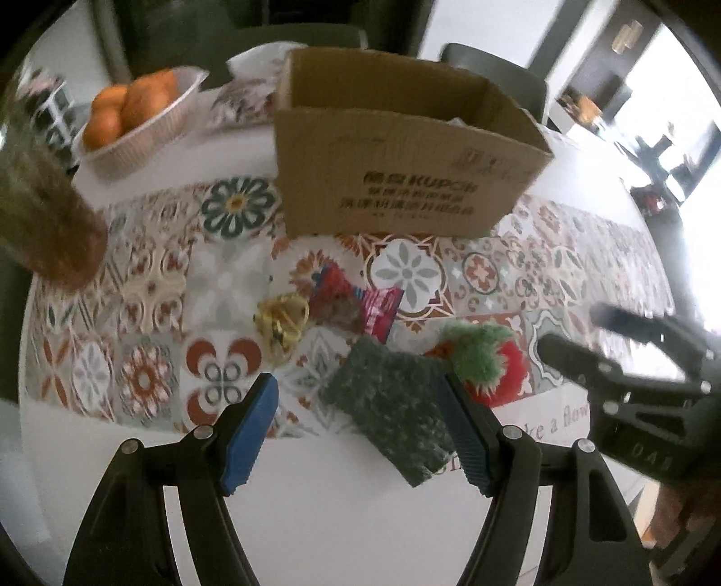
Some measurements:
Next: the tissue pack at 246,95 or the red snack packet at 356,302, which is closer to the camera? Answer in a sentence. The red snack packet is the nearer one.
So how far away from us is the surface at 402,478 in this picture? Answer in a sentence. The surface at 402,478 sits about 21.8 centimetres away.
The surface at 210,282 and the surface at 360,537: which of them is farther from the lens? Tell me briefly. The surface at 210,282, by depth.
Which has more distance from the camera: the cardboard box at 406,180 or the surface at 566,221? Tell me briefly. The surface at 566,221.
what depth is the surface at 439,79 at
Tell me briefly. Depth: 22.2 centimetres.
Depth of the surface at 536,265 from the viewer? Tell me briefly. 31.6 centimetres, roughly.
